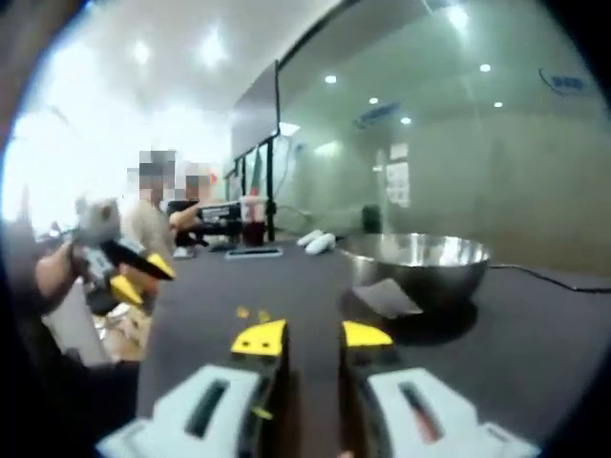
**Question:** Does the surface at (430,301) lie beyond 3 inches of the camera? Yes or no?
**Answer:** Yes

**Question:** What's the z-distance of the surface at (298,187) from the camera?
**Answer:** Looks like 49.8 inches.

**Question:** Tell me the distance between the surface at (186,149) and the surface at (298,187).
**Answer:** 84.6 inches

